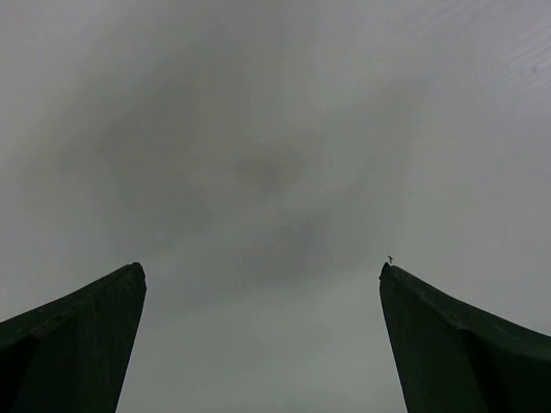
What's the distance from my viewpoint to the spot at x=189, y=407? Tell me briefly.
Around 33.1 centimetres.

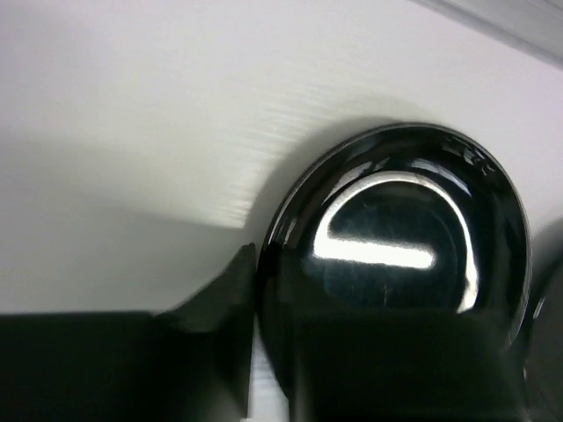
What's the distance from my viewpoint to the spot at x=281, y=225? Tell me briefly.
Around 14.1 centimetres.

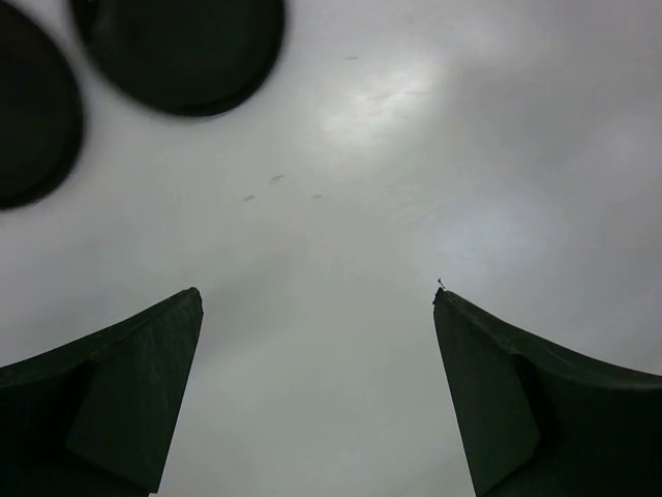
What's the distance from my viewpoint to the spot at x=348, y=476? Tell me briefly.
Around 40.4 centimetres.

